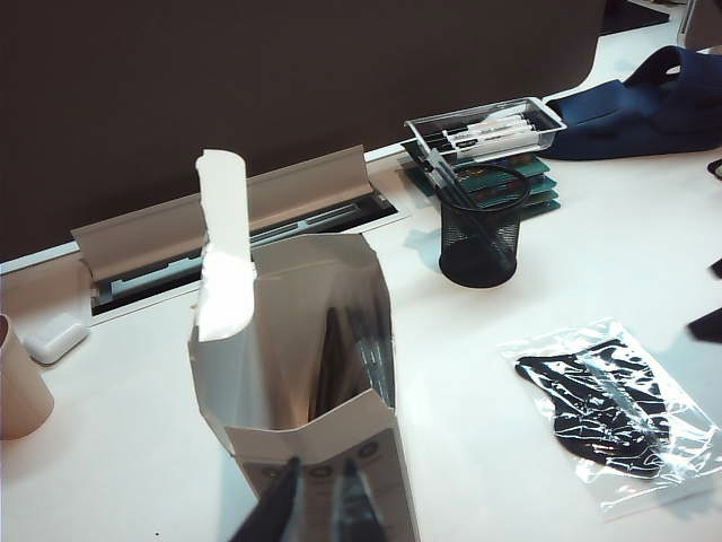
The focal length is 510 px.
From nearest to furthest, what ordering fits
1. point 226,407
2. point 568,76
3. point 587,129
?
point 226,407 → point 587,129 → point 568,76

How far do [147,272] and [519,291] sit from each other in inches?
16.74

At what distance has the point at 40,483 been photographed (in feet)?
1.348

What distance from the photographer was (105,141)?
580 mm

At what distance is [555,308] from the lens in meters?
0.500

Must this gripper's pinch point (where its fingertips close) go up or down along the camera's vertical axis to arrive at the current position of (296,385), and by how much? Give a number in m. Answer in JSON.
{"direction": "down", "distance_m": 0.047}

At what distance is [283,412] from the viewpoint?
38.2 cm

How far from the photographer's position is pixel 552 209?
624 mm

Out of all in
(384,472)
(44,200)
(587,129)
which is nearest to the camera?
(384,472)

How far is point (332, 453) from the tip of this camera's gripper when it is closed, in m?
0.139

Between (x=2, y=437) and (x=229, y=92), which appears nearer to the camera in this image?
(x=2, y=437)

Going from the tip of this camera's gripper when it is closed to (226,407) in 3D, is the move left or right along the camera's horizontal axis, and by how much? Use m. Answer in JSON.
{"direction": "left", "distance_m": 0.051}

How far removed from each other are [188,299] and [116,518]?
0.237 m

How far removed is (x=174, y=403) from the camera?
0.458 metres

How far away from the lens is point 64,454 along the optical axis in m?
0.430

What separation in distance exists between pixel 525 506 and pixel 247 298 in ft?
0.904

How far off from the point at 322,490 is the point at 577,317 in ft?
1.088

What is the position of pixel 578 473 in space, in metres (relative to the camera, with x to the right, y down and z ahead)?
(0.151, 0.147, 0.376)

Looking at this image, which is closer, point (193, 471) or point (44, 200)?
point (193, 471)

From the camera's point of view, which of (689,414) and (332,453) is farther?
(689,414)

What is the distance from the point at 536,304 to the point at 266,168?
0.388m

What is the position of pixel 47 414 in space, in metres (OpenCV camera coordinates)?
(-0.289, 0.128, 0.461)

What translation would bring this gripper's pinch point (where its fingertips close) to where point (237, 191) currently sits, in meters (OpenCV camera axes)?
(-0.052, -0.075, 0.140)

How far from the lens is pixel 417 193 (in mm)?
680

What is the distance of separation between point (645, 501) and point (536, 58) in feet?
2.053

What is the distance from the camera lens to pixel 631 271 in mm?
529

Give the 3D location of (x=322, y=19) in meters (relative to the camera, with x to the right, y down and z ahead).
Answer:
(-0.057, -0.295, 0.601)
